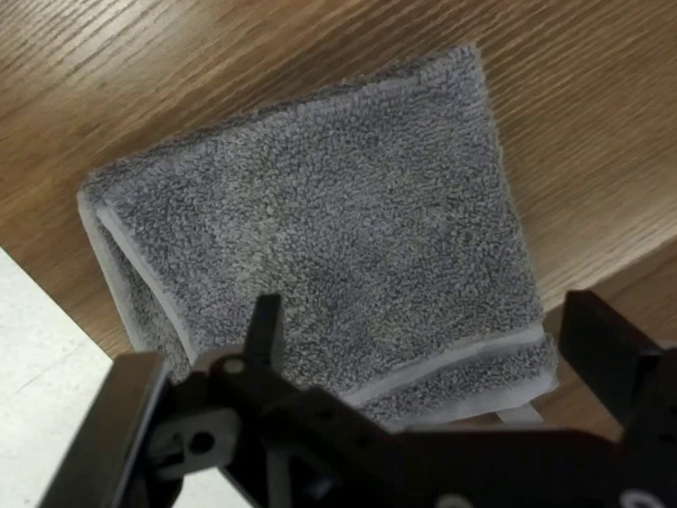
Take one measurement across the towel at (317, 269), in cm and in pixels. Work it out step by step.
Physical size ~ 19.5 cm
Endpoints: (123, 320), (517, 218)
Size in pixels = sqrt((517 - 123)**2 + (320 - 218)**2) = 407 px
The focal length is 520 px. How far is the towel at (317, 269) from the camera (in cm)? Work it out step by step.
Distance = focal length * physical size / size in pixels = 520 * 19.5 / 407 = 24.9 cm
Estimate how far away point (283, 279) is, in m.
0.24
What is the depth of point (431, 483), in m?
0.07
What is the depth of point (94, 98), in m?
0.22
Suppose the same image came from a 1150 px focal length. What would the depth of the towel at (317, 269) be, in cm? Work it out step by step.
Distance = focal length * physical size / size in pixels = 1150 * 19.5 / 407 = 55.1 cm
